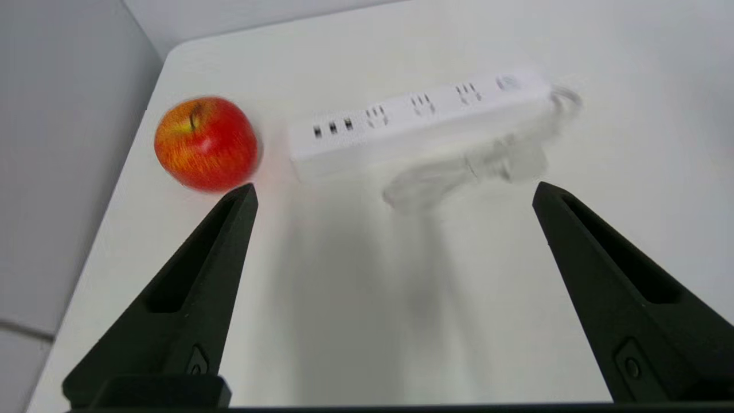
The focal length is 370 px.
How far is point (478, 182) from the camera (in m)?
0.310
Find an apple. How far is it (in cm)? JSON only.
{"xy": [205, 145], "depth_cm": 29.1}
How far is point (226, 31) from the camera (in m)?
0.504
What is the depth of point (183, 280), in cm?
8.5
